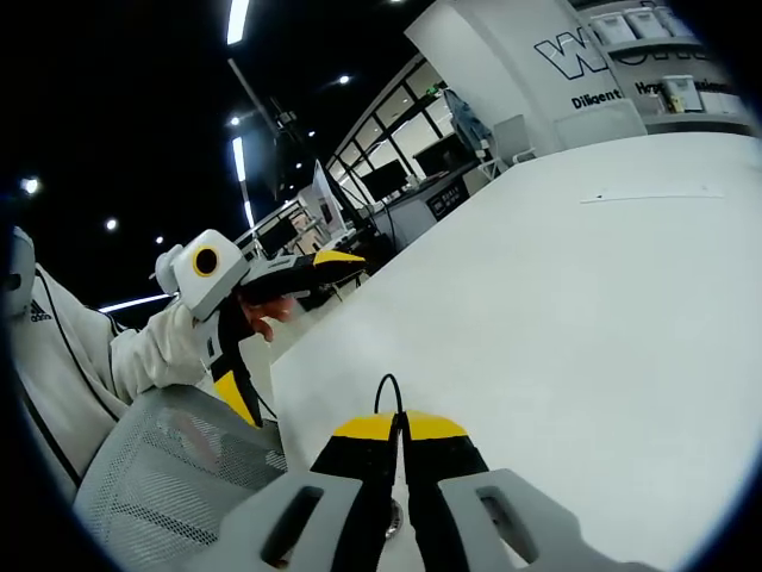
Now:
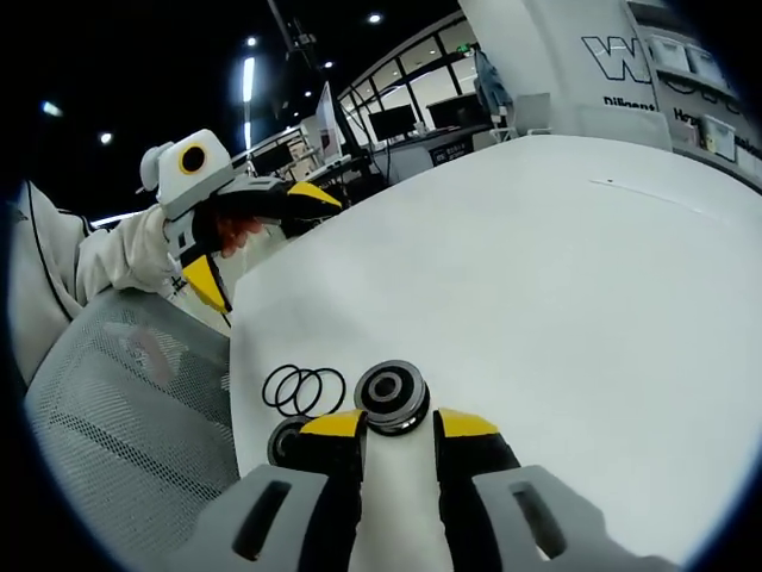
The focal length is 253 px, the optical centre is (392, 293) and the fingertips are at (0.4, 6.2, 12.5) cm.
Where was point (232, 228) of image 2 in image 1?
[262, 311]
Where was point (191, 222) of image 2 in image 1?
[217, 324]
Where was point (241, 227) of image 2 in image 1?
[271, 308]
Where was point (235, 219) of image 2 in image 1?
[263, 303]
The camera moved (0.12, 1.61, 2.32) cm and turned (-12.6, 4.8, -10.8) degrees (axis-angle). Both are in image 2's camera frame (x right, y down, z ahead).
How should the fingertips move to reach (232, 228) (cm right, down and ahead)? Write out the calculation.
In image 1: (262, 311)
Lens distortion: too large to triangulate
Depth ≈ 21.3 cm
Right of the camera ≈ -16.1 cm
Down from the camera ≈ -6.6 cm
From the fingertips = (right, down, depth) - fingertips = (-16.1, -6.6, 21.3) - (0.4, 6.2, 12.5) = (-16.5, -12.8, 8.8) cm
Is that point where the fingertips would close? no
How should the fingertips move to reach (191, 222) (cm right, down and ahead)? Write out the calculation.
In image 1: (217, 324)
Lens distortion: too large to triangulate
Depth ≈ 15.5 cm
Right of the camera ≈ -16.7 cm
Down from the camera ≈ -5.9 cm
From the fingertips = (right, down, depth) - fingertips = (-16.7, -5.9, 15.5) - (0.4, 6.2, 12.5) = (-17.1, -12.1, 3.0) cm
Is that point where the fingertips would close? no
